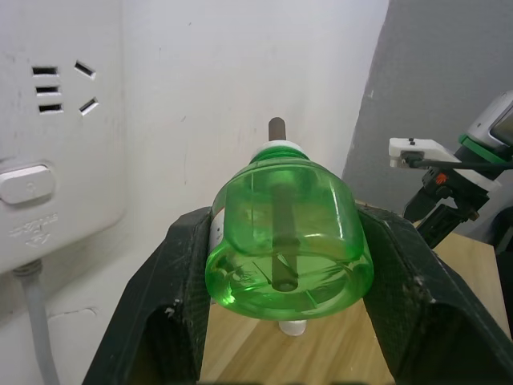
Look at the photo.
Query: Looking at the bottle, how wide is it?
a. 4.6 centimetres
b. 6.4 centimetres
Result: a
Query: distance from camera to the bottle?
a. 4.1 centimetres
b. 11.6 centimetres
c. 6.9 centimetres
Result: c
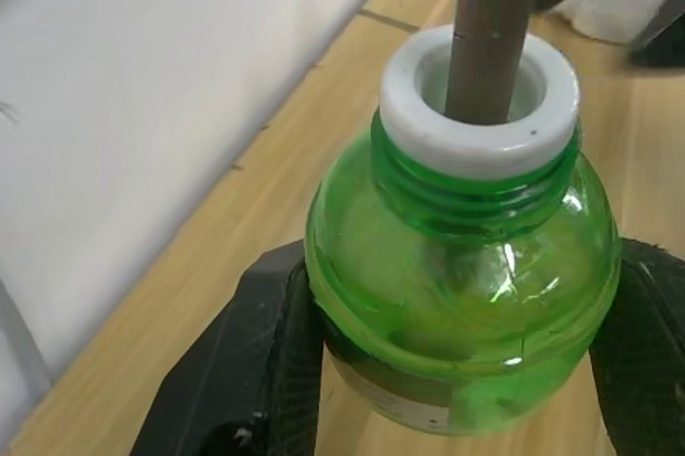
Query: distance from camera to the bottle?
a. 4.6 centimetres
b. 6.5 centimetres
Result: b
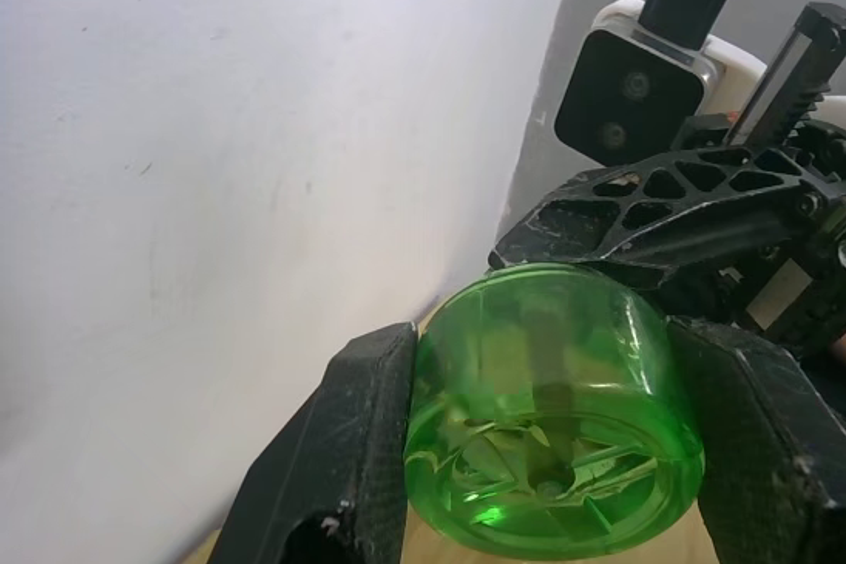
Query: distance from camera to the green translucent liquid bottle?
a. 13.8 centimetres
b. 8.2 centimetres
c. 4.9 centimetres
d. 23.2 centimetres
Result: b
